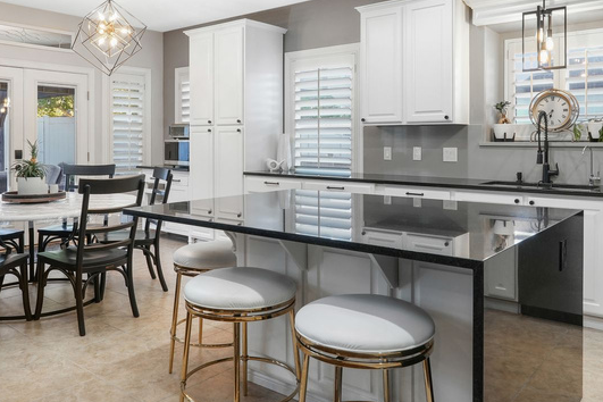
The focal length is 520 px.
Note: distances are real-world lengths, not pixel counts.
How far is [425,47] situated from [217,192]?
8.67 feet

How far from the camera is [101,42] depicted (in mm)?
4131

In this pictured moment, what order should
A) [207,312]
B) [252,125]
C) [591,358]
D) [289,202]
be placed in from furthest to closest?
[252,125], [591,358], [289,202], [207,312]

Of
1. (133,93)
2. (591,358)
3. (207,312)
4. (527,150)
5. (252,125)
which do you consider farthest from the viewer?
(133,93)

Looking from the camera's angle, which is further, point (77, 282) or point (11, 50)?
point (11, 50)

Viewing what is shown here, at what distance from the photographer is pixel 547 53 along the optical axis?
3566mm

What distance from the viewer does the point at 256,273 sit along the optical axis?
2223 millimetres

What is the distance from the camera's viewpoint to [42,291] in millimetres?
3632

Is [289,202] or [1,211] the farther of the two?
[1,211]

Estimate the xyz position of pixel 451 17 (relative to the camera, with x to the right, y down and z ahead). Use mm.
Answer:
(1198, -1481, 4077)

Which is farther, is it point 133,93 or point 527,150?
point 133,93

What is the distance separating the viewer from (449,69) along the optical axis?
413 cm

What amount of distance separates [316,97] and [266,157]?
0.83m

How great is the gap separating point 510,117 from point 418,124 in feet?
2.48

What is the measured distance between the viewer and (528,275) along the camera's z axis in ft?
5.67

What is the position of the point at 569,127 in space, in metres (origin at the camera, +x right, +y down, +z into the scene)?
(2.05, -0.58, 4.02)

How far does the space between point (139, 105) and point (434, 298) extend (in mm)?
5709

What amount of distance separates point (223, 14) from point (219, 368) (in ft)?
14.4

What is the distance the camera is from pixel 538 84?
4.24m

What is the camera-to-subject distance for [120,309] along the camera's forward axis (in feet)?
12.6

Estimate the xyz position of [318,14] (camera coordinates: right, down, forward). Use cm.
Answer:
(18, -198, 531)

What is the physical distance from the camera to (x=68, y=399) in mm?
2559

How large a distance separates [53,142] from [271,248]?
4.54 metres
